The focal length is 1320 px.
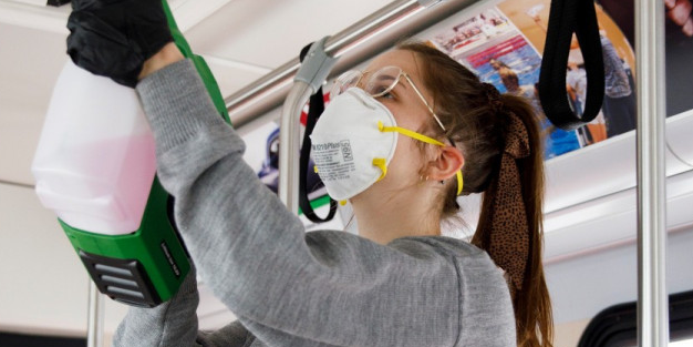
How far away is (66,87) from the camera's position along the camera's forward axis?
4.38 feet

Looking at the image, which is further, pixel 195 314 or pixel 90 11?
pixel 195 314

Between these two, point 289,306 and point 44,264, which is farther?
point 44,264

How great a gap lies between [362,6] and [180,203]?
2.54 meters

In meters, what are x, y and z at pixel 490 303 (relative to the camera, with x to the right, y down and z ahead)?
(0.17, 0.15, 1.56)

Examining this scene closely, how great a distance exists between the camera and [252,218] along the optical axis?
1287 mm

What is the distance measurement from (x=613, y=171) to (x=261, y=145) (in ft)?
4.81

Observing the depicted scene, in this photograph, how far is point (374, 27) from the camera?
2598mm

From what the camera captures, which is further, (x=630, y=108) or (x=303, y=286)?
(x=630, y=108)

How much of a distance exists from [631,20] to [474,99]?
67.8 inches

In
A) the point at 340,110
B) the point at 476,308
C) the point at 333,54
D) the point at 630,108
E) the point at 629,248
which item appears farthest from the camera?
the point at 629,248

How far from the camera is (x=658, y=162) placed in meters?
1.76

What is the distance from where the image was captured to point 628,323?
5.04 m

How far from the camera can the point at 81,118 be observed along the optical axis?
4.38ft

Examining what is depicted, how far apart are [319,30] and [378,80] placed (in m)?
2.08

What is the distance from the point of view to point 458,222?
2037 mm

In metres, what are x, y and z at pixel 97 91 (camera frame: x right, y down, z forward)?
(-0.25, -0.08, 1.33)

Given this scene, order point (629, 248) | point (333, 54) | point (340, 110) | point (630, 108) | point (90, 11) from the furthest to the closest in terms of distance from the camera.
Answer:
point (629, 248)
point (630, 108)
point (333, 54)
point (340, 110)
point (90, 11)

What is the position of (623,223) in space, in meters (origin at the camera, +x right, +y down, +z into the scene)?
(0.96, 0.17, 4.55)

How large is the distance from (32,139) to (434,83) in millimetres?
3426

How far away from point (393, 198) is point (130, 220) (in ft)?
1.65

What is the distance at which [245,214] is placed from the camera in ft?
4.20

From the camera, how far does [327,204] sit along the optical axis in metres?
2.75
